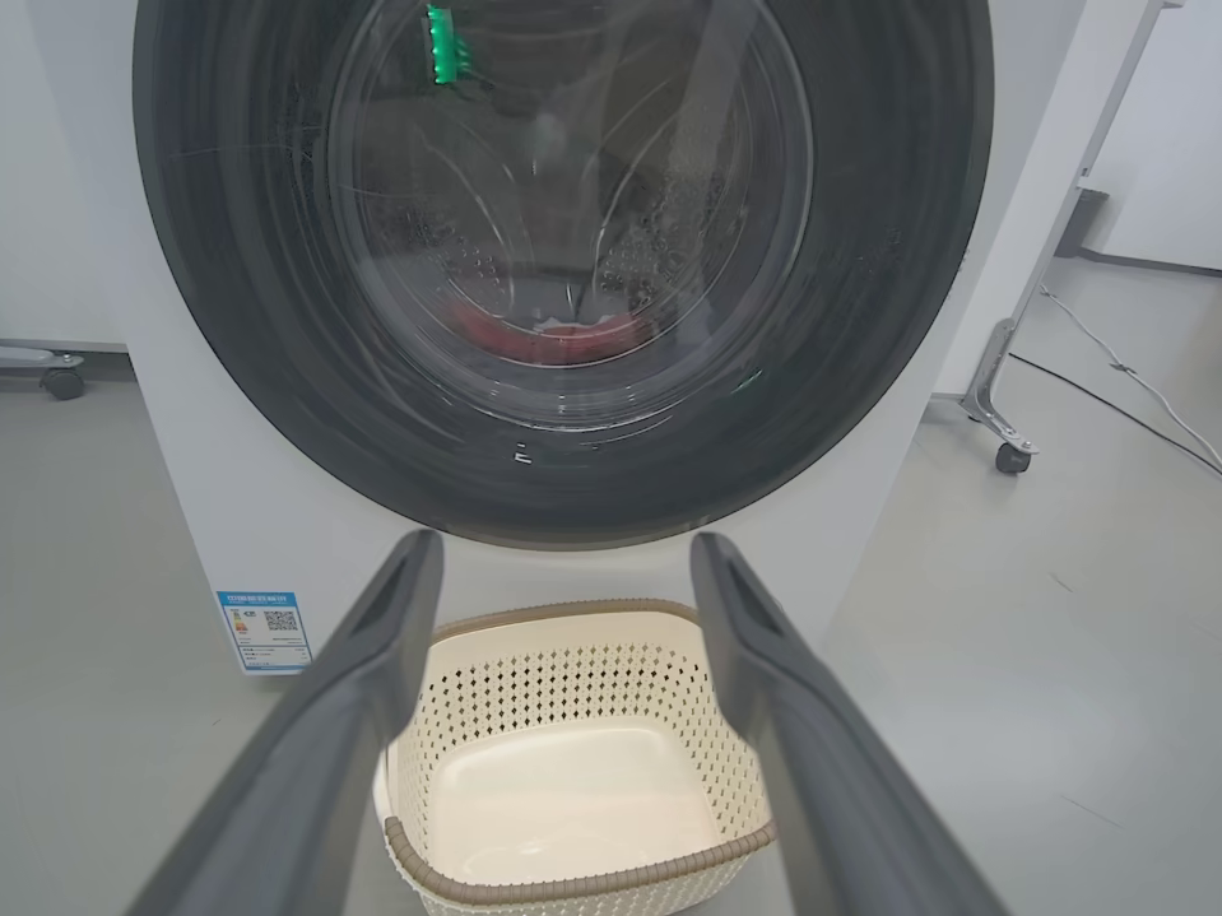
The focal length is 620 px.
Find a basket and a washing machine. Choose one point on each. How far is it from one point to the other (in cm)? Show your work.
Basket: pixel (568, 787), depth ~ 55.4 cm
Washing machine: pixel (529, 246), depth ~ 44.3 cm
Difference across the image ~ 44.1 cm
Depth difference = 55.4 - 44.3 = 11.1 cm
Straight-line distance = sqrt(difference across the image**2 + depth difference**2) = sqrt(44.1**2 + 11.1**2) = 45.5 cm
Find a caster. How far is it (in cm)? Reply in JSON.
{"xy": [1011, 460], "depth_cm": 110.4}
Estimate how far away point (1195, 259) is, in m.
2.702
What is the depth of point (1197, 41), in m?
2.200
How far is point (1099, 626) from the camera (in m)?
0.801
